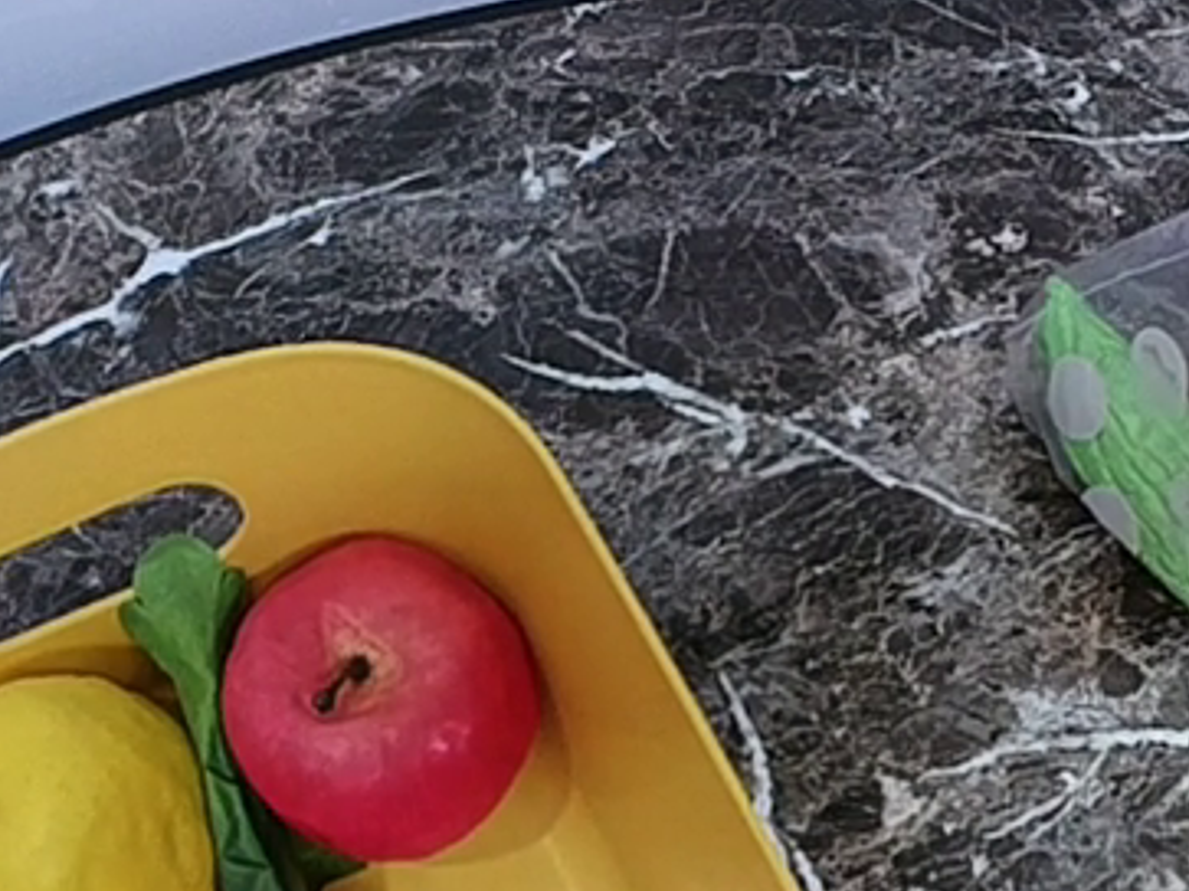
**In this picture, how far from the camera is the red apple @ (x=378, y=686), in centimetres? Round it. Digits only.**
24

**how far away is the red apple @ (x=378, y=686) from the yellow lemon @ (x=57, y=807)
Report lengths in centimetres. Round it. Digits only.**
8

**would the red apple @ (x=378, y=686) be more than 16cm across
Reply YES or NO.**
NO

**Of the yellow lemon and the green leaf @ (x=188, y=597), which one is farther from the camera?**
green leaf

